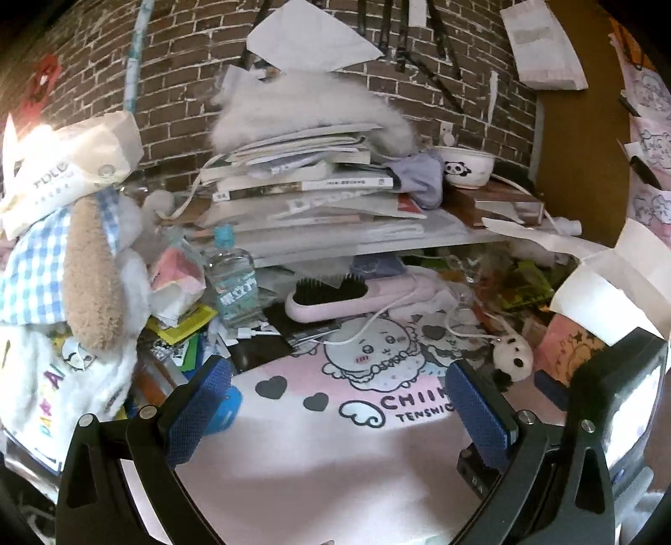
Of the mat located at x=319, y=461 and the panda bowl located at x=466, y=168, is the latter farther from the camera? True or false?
true
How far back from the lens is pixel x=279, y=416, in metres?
0.194 metres
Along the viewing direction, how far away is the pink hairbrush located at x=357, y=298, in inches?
11.6 inches
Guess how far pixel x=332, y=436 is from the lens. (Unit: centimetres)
18.2 centimetres
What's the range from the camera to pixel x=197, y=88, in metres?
0.420 metres
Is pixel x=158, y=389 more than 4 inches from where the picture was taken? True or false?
true
